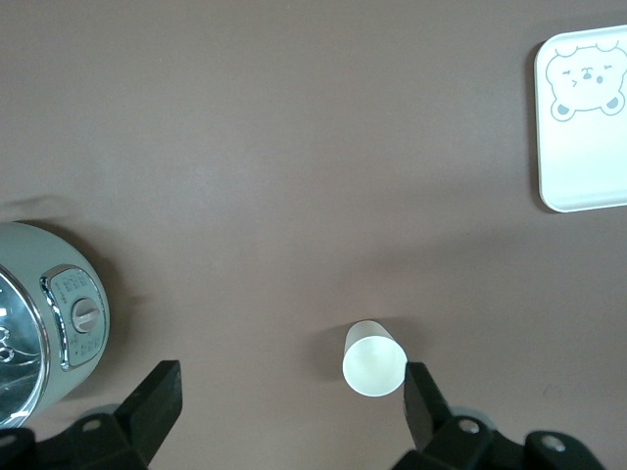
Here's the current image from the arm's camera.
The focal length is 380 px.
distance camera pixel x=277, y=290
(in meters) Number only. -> 0.524
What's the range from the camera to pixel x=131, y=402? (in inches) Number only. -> 4.7
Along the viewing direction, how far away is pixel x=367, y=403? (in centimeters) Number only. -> 54.6
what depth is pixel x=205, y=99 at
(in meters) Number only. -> 0.489
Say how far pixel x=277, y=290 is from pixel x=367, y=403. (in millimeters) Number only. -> 212
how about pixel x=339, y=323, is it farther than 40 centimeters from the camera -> yes
